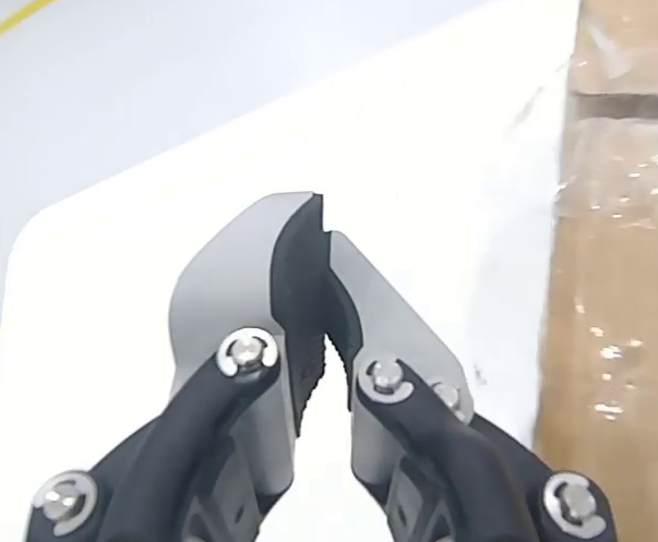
Tell me the distance between the camera and the spot at (605, 229). I need it in inches. A rough figure will do.

approx. 6 inches

Tell me the distance between the camera and the spot at (148, 209). I need it in inches. A rough figure will do.

approx. 19 inches

Tell me the distance between the camera and the spot at (353, 533). I need it in inches. A rough figure will do.

approx. 12 inches

Tell me the distance between the camera and the spot at (315, 340). I need it in inches. A rough figure will do.

approx. 4 inches

Tell me the distance between the camera and the spot at (315, 411). I need it in inches. A rough figure will do.

approx. 14 inches

Tell me the distance between the camera and the spot at (432, 404). I need it in inches. A rough figure will do.

approx. 3 inches

